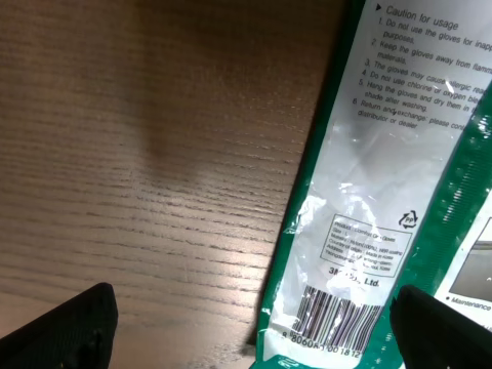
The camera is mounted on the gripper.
offset from gripper axis to the barcode: 0.040 m to the right; 0.056 m down
the barcode depth along approach from the fingertips: 0.042 m
